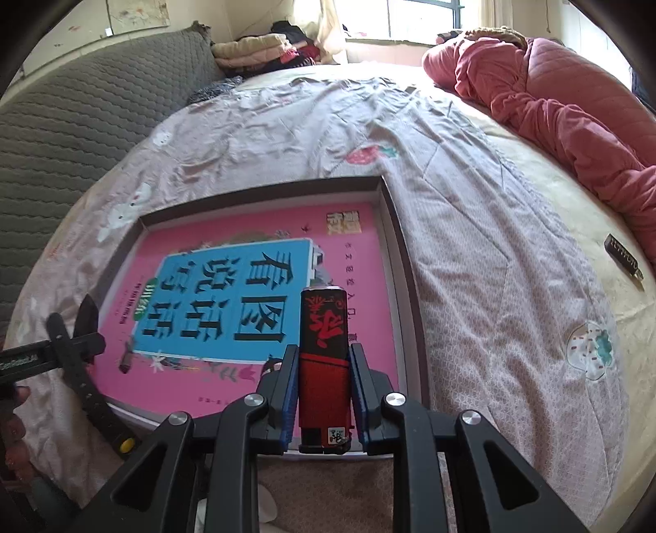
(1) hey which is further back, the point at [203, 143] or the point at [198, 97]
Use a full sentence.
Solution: Of the point at [203, 143] and the point at [198, 97], the camera is farther from the point at [198, 97].
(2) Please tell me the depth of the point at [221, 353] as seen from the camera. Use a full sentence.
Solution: The camera is separated from the point at [221, 353] by 16.5 cm.
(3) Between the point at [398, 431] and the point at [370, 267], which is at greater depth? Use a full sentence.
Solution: Of the pair the point at [398, 431] and the point at [370, 267], the one farther out is the point at [370, 267].
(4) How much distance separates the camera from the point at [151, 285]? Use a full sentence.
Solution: The distance from the camera to the point at [151, 285] is 21.6 cm.
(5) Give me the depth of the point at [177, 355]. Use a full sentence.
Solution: The point at [177, 355] sits 16.6 cm from the camera.
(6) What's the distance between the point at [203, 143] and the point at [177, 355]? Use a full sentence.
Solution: Measured point to point, the point at [203, 143] and the point at [177, 355] are 46.9 cm apart.
